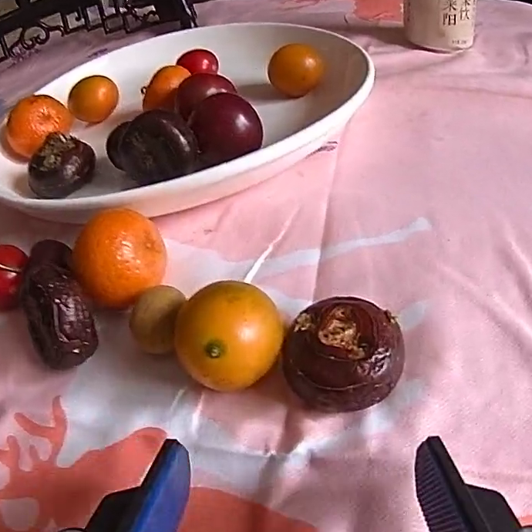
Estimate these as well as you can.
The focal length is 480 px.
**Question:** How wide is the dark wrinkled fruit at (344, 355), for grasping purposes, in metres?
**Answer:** 0.039 m

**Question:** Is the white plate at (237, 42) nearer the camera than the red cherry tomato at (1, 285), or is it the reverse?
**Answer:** The red cherry tomato

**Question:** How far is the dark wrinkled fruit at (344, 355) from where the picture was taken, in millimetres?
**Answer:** 145 mm

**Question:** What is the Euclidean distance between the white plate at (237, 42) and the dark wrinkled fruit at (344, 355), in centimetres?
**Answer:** 31.3 cm

